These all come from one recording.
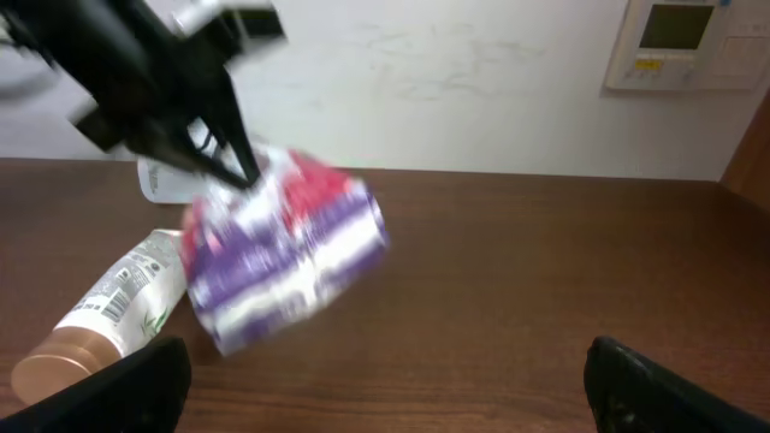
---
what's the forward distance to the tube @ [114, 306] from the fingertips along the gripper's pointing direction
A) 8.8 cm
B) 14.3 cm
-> B)
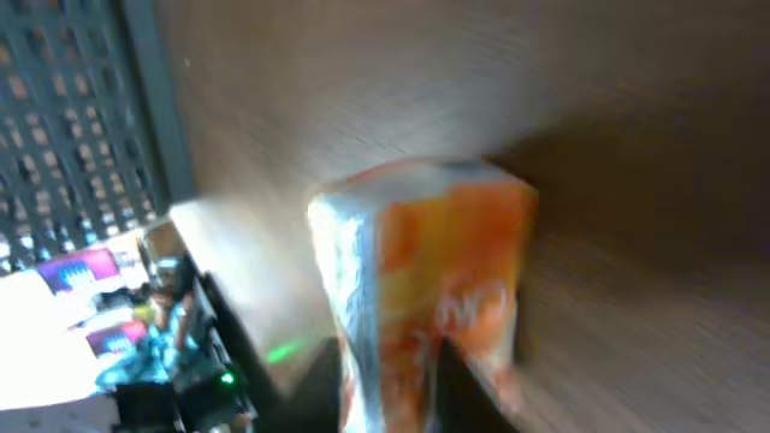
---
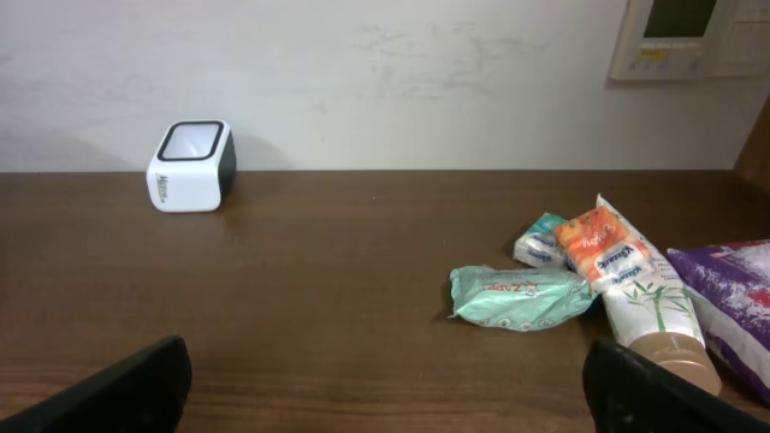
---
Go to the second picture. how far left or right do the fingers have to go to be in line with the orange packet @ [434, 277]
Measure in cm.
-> right: 1.2 cm
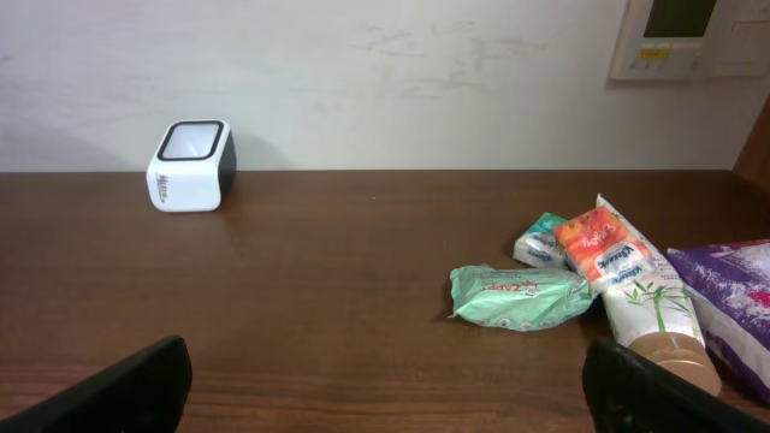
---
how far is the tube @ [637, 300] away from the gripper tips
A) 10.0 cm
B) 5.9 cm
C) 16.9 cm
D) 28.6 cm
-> D)
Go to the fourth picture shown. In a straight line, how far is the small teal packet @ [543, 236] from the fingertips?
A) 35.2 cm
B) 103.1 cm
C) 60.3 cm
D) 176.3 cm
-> A)
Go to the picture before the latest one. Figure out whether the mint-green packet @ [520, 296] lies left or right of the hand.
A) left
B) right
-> B)
